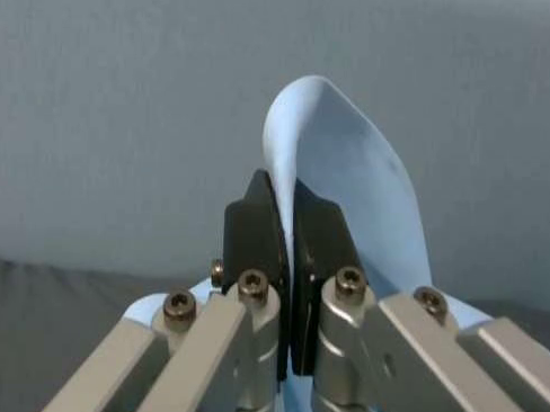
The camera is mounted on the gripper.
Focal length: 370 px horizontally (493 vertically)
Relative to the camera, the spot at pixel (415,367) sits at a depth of 2.8 in.
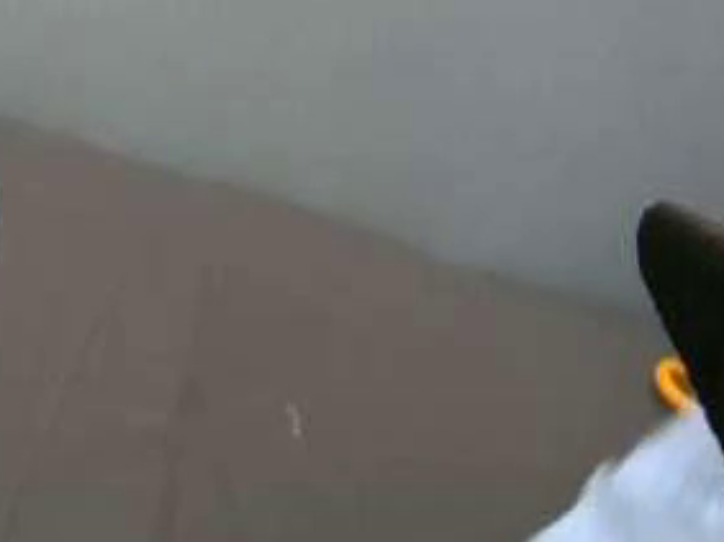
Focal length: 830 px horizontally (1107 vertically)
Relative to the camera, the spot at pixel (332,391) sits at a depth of 21.3 in.
